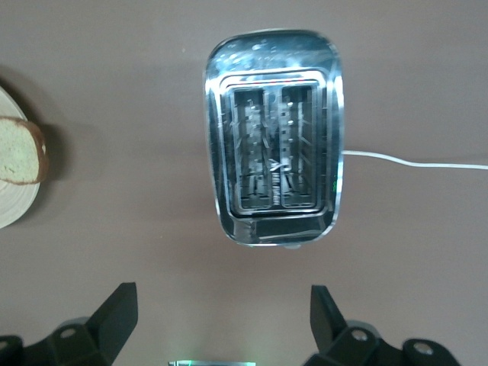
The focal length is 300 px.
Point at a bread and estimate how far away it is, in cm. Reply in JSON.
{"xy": [24, 163], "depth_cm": 47.6}
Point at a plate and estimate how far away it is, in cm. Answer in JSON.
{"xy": [17, 198], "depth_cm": 52.6}
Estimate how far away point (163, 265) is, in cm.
59.3
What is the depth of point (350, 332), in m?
0.11
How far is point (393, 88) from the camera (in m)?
0.49
